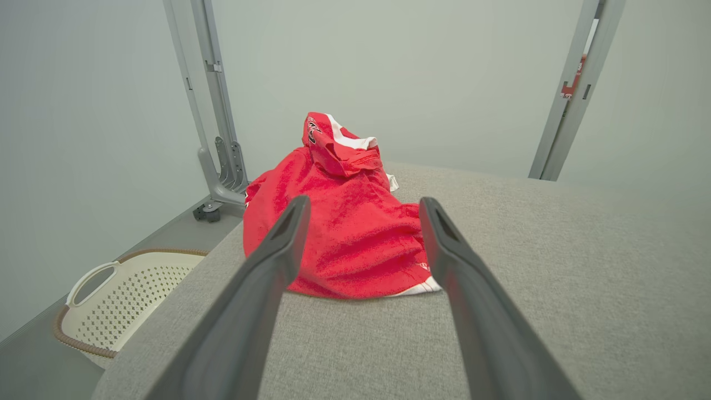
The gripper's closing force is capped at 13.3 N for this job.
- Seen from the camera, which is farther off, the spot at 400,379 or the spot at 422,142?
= spot at 422,142
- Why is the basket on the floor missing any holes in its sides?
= It isn't; the basket is full of small holes.
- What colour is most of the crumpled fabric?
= Most of the fabric is bright red.
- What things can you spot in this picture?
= Cloth, basket, table, gripper fingers, partition panels, metal posts
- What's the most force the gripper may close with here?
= 13.3 N
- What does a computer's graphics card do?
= It processes and renders the images that are shown on the screen.
